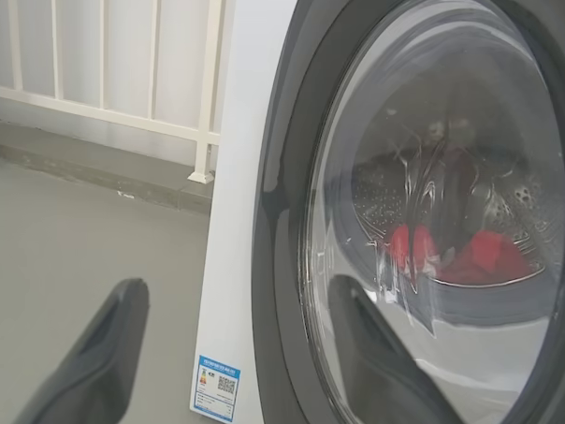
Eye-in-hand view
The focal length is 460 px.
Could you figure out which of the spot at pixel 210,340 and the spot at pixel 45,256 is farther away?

the spot at pixel 45,256

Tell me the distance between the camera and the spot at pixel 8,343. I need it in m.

0.8 meters

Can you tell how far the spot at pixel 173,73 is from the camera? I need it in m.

1.5 meters

